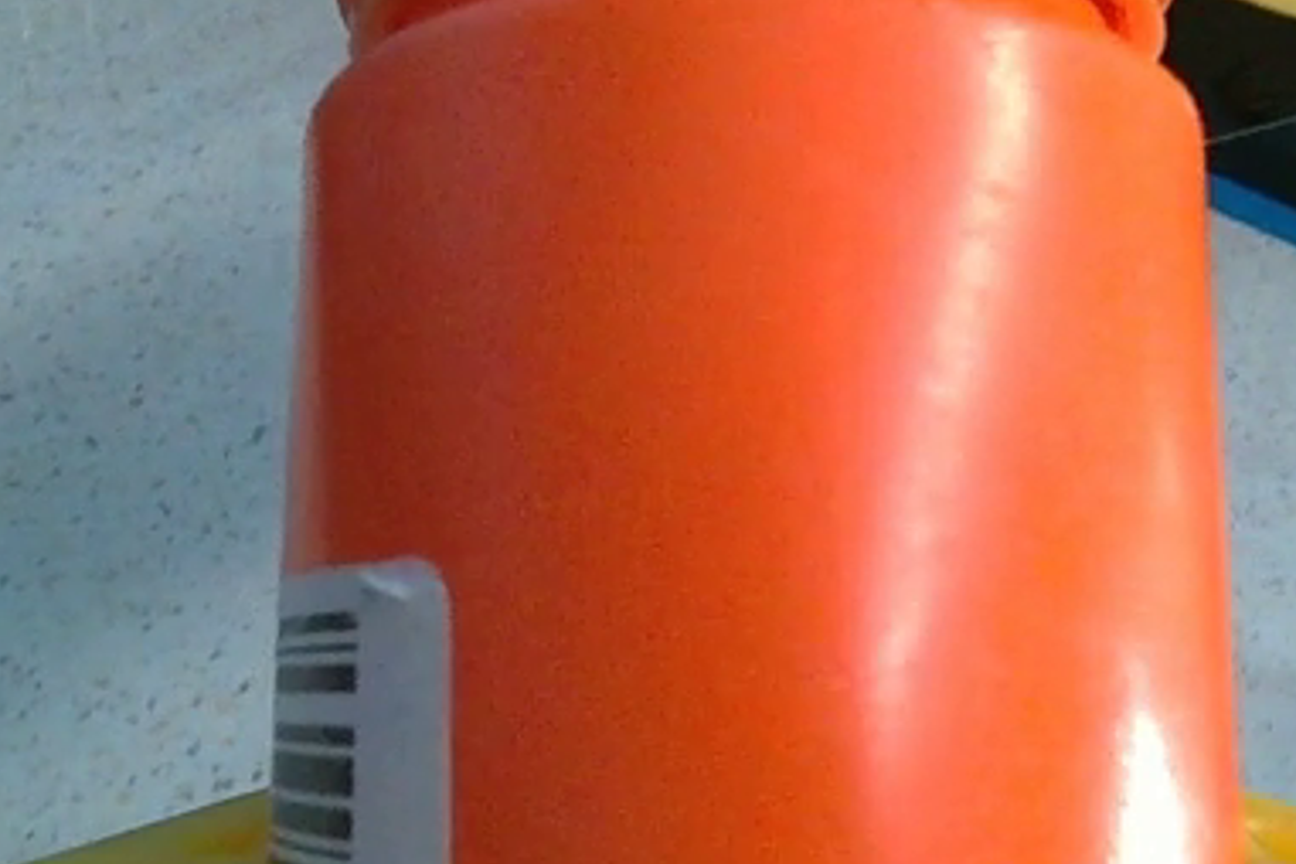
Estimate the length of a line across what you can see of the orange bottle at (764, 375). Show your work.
Real size: about 4.6 cm
Endpoints: (299, 400), (1209, 352)
Size in the image = sqrt((1209 - 299)^2 + (400 - 352)^2) = 911 px
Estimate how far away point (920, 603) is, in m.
0.055
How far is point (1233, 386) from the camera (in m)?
0.533
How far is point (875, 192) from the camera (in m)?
0.056
